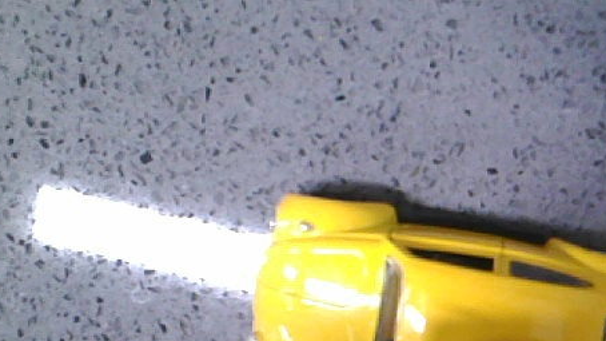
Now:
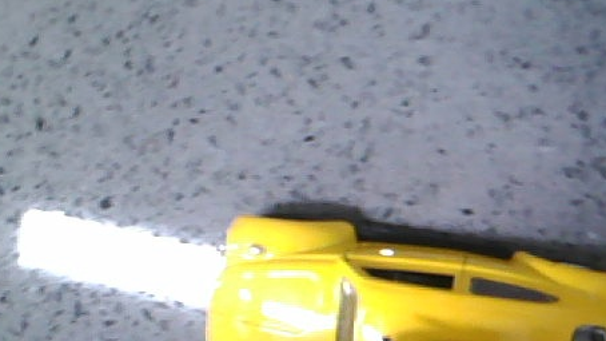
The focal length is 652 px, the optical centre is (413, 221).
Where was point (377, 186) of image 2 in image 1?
[405, 145]
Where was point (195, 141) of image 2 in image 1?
[231, 98]
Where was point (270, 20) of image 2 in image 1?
out of view
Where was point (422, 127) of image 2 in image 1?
[448, 88]
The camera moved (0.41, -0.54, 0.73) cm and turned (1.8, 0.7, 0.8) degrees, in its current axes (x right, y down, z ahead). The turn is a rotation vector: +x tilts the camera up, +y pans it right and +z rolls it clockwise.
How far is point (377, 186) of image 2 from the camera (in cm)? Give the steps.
Match in image 1: (405, 145)
Lens distortion: small
With the camera's turn undone = (405, 145) rotated by (-1.8, -0.7, -0.8) degrees = (396, 166)
Shift in y = 166 - 186 = -20 px
Pixels from centre = 166 - 221 = -55 px
Depth = (focal length * move down - pixels from centre * move ahead) / shift = (652 * (-0.54) - (-55) * 0.73) / (-20) = (-352.08 - (-40.15)) / (-20) = -311.93 / (-20) = 15.6 cm
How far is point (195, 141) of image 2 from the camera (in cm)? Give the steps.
Match in image 1: (231, 98)
Lens distortion: small
With the camera's turn undone = (231, 98) rotated by (-1.8, -0.7, -0.8) degrees = (222, 121)
Shift in x = 222 - 195 = 27 px
Pixels from centre = 222 - 413 = -191 px
Depth = (focal length * move right - pixels from centre * move ahead) / shift = (652 * 0.41 - (-191) * 0.73) / 27 = (267.32 - (-139.43)) / 27 = 406.75 / 27 = 15.1 cm
